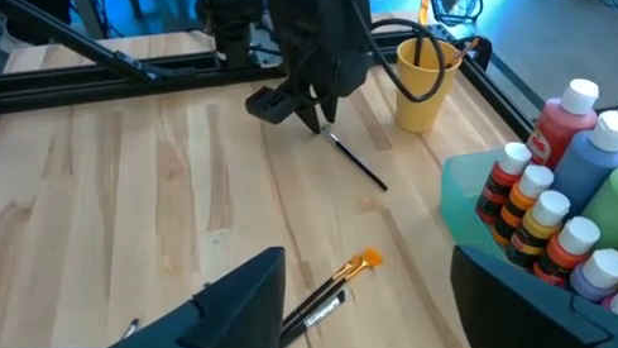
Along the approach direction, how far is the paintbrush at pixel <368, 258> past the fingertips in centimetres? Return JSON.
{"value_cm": 29}
